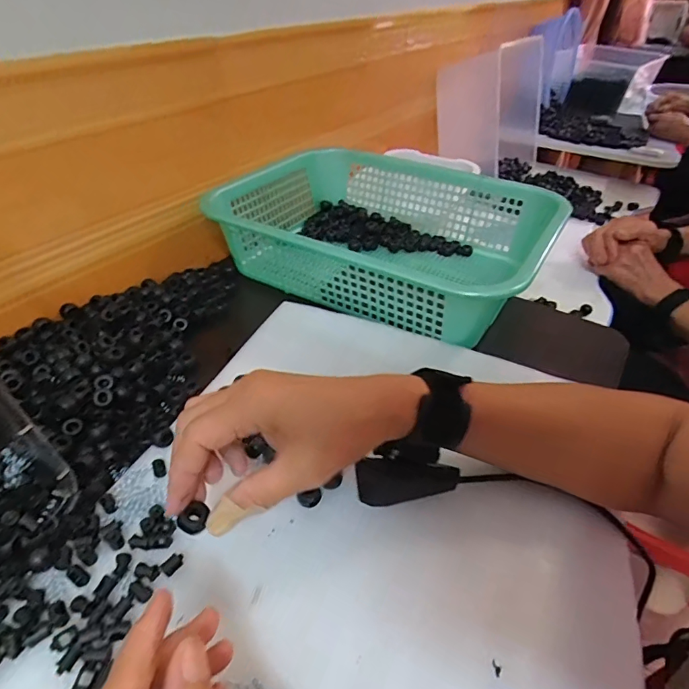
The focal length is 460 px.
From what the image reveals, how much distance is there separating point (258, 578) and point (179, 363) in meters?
0.231

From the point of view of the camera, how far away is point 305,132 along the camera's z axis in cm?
97.3

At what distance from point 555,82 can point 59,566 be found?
204.0 cm

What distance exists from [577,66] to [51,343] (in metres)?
1.914

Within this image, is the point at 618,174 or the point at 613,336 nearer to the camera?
the point at 613,336

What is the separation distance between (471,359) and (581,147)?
109.9cm

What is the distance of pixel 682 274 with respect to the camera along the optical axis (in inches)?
35.55

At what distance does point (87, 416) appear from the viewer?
0.379 meters

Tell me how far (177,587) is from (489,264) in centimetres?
52.7

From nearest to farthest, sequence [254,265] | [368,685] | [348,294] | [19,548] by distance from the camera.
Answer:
[368,685] → [19,548] → [348,294] → [254,265]

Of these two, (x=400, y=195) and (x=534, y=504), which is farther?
(x=400, y=195)

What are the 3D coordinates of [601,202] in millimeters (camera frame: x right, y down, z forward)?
(600, -330, 1063)

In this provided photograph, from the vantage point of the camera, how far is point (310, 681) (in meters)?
0.249

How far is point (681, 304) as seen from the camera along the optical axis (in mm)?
723

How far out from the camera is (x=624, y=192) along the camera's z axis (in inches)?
44.14

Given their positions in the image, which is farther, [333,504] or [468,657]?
[333,504]

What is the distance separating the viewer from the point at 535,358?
58.2cm

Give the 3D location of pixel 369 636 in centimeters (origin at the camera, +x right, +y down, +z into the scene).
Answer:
(1.5, 17.1, 26.7)

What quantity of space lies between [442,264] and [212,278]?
31.3cm

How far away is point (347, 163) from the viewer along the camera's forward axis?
2.312 ft

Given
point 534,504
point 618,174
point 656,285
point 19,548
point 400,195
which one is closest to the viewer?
point 19,548

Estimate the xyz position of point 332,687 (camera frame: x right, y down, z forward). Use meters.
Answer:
(-0.006, 0.186, 0.248)

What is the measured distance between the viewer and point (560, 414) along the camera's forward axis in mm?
309
